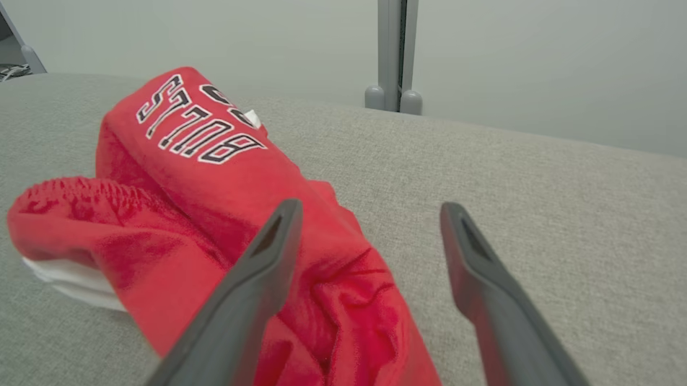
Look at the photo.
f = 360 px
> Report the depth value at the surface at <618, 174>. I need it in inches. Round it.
Around 10 inches.
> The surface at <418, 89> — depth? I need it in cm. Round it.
Depth: 61 centimeters.
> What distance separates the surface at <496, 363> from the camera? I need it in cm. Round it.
Estimated at 7 centimeters.
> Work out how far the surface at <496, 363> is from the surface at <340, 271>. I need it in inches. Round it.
Roughly 2 inches.
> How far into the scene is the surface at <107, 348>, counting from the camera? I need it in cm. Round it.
Somewhere near 17 centimeters.
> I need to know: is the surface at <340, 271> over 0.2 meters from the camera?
no
